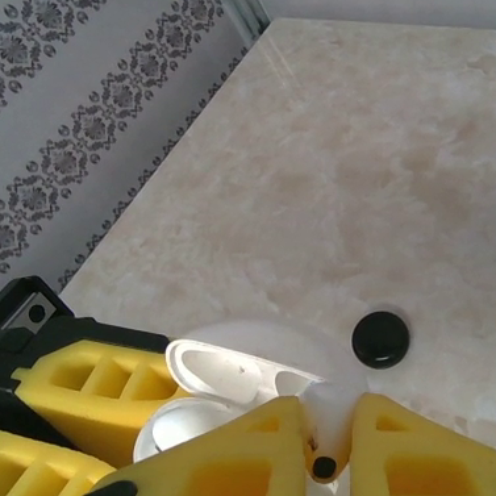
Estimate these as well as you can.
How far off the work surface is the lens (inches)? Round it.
It's 16 inches up.

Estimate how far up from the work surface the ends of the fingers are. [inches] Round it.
The drop is 13 inches.

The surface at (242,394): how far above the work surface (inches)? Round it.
It's 12 inches up.

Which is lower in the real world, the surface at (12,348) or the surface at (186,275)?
It's the surface at (186,275).

